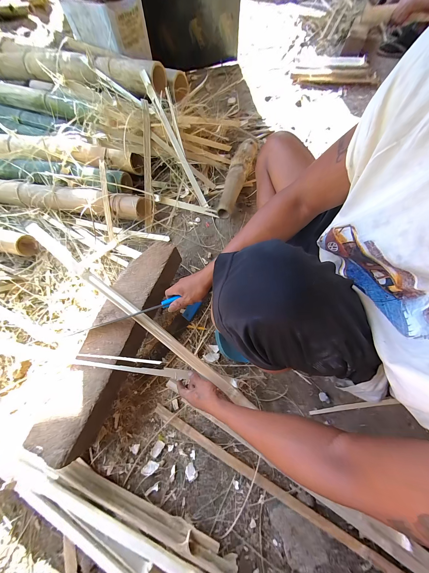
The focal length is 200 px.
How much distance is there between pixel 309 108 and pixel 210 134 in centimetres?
74.3

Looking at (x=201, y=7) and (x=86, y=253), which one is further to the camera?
(x=201, y=7)

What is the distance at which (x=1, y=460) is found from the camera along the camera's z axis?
53.9 cm

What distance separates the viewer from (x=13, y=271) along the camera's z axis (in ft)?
2.516

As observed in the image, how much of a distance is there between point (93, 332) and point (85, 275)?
0.497 ft

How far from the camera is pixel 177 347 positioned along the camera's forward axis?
0.522 m

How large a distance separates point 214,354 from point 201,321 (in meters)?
0.112

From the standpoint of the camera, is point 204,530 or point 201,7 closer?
point 204,530

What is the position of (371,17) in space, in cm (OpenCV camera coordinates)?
(113.1, -193.5, 146.2)

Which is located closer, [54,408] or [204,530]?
[204,530]

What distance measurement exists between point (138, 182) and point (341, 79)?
5.051 ft

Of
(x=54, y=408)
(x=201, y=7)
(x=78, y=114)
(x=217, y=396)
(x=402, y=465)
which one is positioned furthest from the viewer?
(x=201, y=7)

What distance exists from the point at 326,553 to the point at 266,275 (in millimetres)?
739

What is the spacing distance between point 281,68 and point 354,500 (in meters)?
2.129

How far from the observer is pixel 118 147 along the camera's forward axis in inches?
29.32

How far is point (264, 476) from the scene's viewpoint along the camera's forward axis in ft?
1.693

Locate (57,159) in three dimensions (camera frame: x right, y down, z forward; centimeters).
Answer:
(-65.4, -52.5, 84.4)

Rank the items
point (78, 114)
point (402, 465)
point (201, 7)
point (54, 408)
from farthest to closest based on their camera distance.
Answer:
point (201, 7) > point (78, 114) > point (54, 408) > point (402, 465)

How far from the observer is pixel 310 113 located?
1.168 meters

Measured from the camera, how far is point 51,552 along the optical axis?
49.9cm

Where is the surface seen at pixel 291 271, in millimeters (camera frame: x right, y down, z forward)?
(70, -14, 186)

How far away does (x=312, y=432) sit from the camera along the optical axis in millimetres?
296

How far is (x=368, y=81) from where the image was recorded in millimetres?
1346
